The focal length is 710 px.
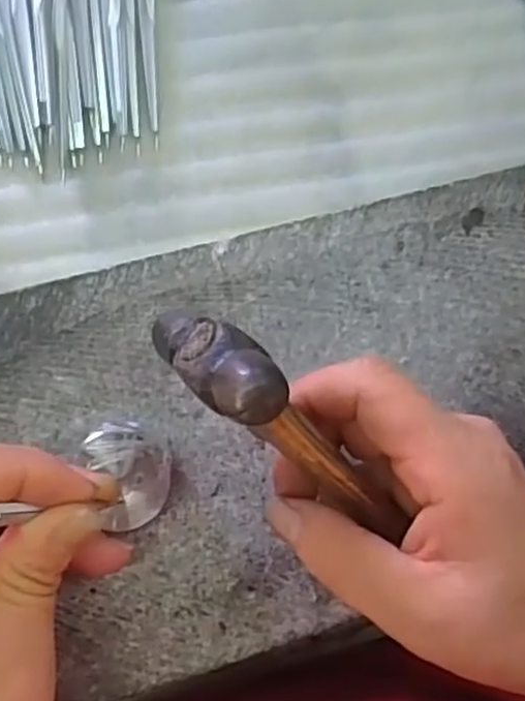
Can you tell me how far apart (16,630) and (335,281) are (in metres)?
0.160

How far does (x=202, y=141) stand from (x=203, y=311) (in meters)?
0.096

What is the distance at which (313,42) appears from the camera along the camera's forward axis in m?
0.324

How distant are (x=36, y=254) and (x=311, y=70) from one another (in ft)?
0.482

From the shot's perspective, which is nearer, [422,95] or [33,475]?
[33,475]

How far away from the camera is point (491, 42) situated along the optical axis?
34.2 centimetres

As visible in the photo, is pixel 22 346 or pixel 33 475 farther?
pixel 22 346

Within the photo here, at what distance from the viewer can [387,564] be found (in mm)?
210

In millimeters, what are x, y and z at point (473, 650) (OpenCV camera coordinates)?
(61, 86, 203)

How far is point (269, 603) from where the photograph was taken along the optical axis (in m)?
0.261

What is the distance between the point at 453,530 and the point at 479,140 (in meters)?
0.207

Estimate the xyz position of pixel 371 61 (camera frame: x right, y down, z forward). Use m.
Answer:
(0.049, -0.131, 0.330)

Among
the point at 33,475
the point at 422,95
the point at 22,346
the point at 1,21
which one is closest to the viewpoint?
the point at 33,475

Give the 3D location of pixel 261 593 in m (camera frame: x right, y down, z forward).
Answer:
(0.000, 0.091, 0.261)

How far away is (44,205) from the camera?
30.0 cm

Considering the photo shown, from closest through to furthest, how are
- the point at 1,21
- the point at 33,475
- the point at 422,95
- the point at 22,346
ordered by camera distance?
the point at 33,475 → the point at 22,346 → the point at 1,21 → the point at 422,95

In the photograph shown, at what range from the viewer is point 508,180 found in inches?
11.16

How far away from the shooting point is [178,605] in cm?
25.4

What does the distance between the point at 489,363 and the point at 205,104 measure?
0.534ft

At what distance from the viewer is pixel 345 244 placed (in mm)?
268

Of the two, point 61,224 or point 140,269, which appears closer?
point 140,269

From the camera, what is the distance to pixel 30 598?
0.631 ft
